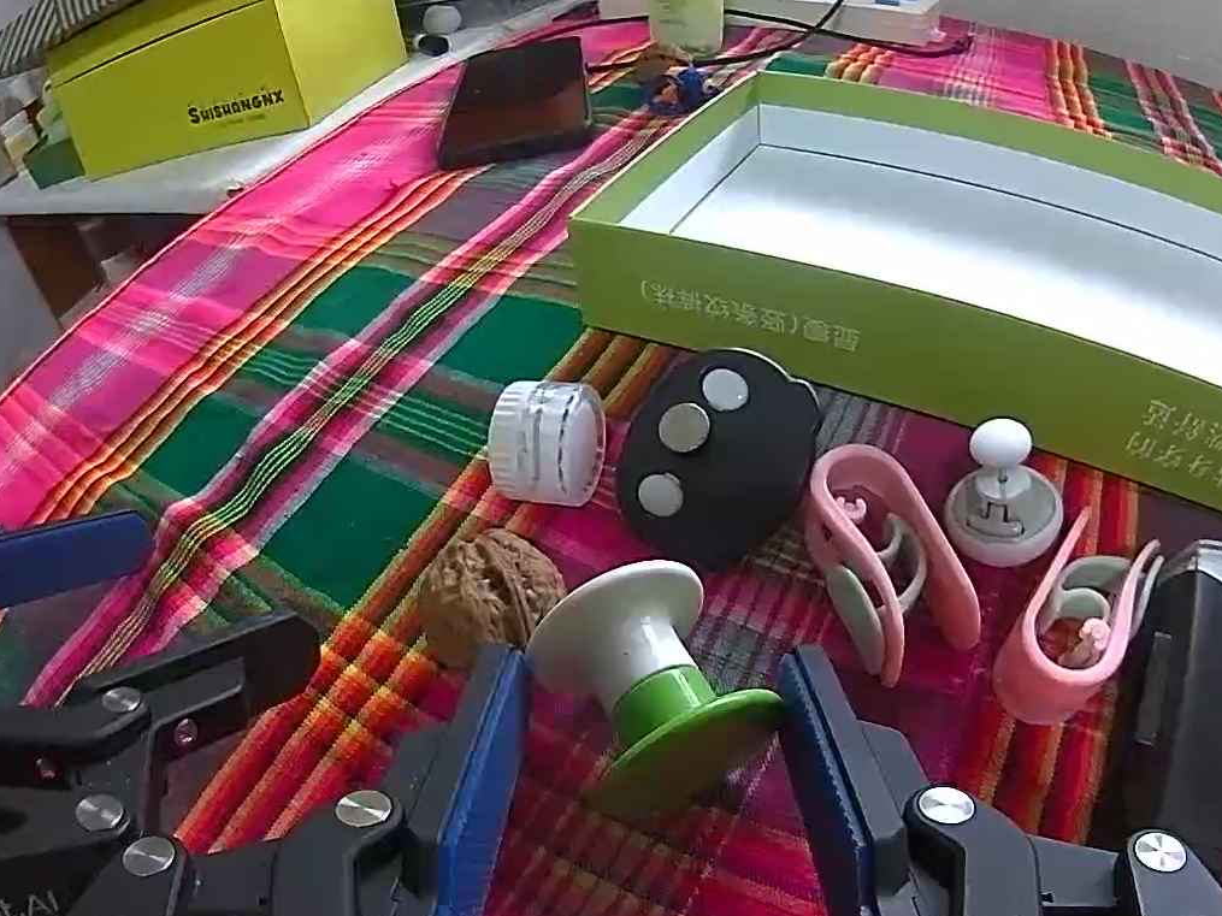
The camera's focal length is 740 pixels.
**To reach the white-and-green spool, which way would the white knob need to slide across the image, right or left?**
Left.

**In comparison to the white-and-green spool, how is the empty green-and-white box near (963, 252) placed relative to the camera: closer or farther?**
Farther.

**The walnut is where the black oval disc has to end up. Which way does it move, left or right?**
Left.

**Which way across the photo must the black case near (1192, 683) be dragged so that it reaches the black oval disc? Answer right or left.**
Left.

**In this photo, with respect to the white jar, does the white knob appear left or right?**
Right.

